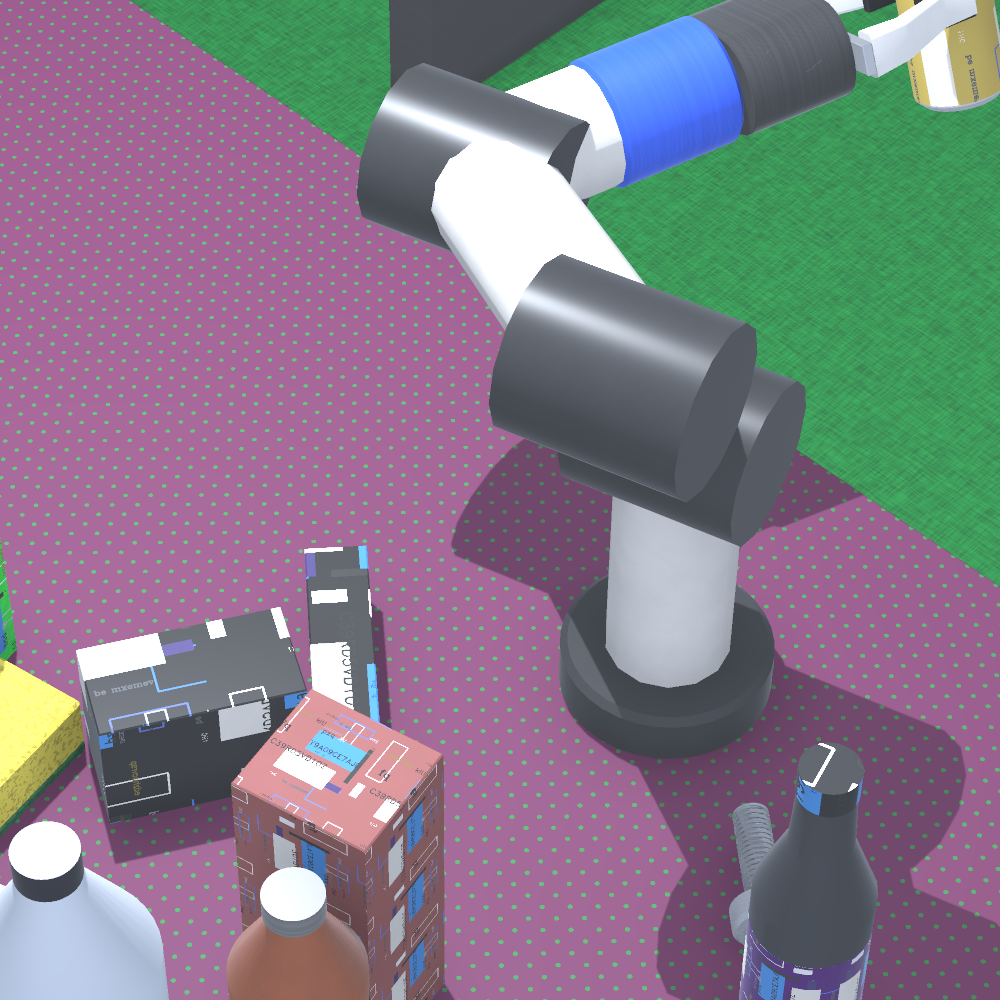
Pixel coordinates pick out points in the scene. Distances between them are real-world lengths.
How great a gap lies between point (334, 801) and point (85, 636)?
1.171 ft

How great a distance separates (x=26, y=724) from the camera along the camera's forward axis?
5.846 ft

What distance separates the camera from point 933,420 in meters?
3.237

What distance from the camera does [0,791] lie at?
175.9cm

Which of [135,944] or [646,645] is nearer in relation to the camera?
[135,944]

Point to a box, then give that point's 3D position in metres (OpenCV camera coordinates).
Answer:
(185, 709), at (-0.163, 0.109, 1.743)

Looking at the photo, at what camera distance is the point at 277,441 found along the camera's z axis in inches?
77.87

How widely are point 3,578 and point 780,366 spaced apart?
5.152 ft

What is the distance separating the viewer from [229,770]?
1783 millimetres

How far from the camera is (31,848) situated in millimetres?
1394

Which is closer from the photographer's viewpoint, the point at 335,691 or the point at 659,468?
the point at 659,468

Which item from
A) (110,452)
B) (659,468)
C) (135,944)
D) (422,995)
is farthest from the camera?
(110,452)

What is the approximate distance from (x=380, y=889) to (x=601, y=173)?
1.370 feet

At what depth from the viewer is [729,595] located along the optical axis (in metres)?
1.782

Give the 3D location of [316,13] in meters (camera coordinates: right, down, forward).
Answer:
(-0.199, -0.528, 3.639)

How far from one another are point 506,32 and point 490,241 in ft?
6.267

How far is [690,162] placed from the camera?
11.426 ft

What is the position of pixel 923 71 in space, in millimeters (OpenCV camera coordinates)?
(235, -238, 1862)
